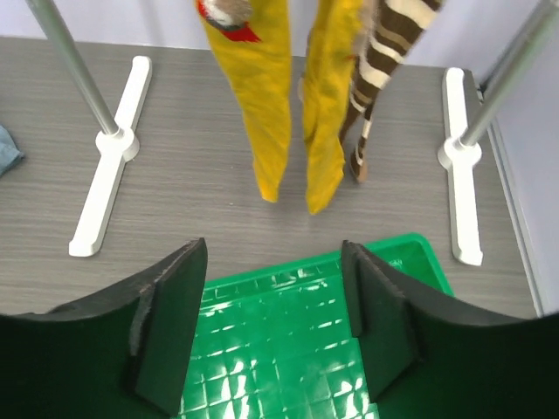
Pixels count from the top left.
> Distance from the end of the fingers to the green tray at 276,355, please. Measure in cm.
29.8
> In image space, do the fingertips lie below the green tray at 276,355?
no
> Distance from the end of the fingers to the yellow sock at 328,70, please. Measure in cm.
13.0
